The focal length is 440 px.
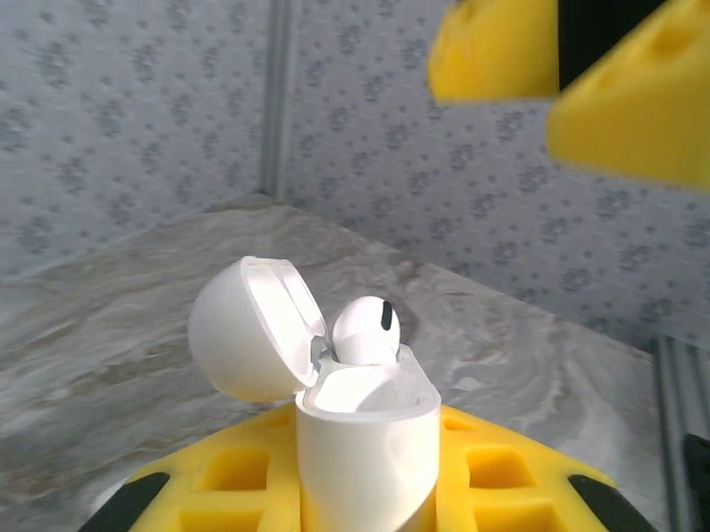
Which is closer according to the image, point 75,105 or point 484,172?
point 75,105

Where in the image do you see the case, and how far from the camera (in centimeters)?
(362, 443), 5.5 centimeters

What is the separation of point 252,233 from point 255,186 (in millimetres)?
212

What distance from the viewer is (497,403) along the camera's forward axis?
468 mm

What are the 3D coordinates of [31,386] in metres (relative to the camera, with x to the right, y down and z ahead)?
(-0.297, 0.108, 0.388)

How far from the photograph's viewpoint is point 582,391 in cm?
51.0

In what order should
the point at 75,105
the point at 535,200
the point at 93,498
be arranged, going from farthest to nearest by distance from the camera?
the point at 535,200 → the point at 75,105 → the point at 93,498

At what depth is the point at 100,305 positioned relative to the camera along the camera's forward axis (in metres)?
0.495

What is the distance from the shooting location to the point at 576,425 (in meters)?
0.462

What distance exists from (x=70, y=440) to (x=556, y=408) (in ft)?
1.546

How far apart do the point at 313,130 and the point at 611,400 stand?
638mm

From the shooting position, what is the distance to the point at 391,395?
71mm

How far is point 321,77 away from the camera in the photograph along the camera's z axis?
76.1cm

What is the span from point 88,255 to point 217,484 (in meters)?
0.611

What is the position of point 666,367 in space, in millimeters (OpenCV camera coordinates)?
(410, 135, 577)

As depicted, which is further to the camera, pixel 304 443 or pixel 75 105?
pixel 75 105

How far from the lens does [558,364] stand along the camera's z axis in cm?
54.5

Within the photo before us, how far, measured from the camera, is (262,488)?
66 mm
